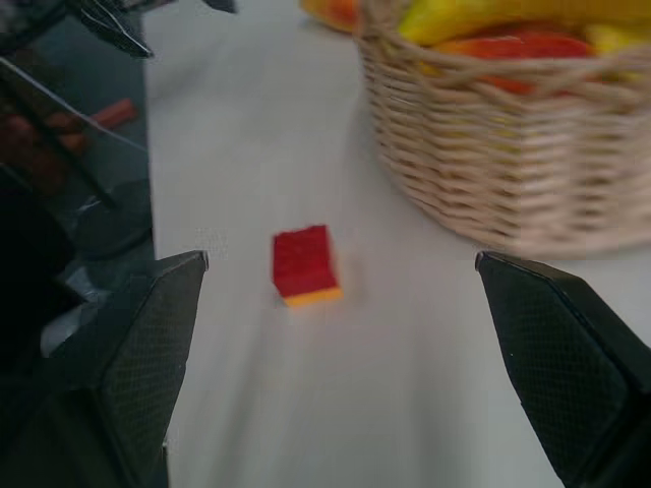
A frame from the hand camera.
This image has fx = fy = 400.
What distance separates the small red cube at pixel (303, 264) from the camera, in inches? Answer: Roughly 7.5in.
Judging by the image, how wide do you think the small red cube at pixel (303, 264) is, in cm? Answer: Roughly 2.9cm.
